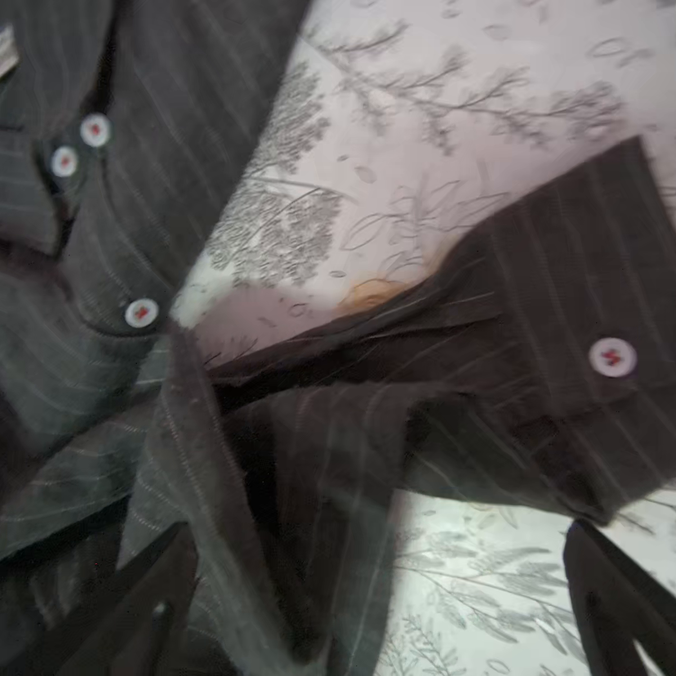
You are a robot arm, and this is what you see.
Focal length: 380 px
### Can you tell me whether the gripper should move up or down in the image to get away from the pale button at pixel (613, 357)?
Down

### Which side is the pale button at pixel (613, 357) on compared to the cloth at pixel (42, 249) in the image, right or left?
Right

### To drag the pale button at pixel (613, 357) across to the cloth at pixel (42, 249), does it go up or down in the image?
Up

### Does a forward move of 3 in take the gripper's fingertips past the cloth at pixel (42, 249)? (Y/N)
N

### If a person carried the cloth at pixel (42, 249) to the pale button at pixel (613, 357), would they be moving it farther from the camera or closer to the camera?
Closer

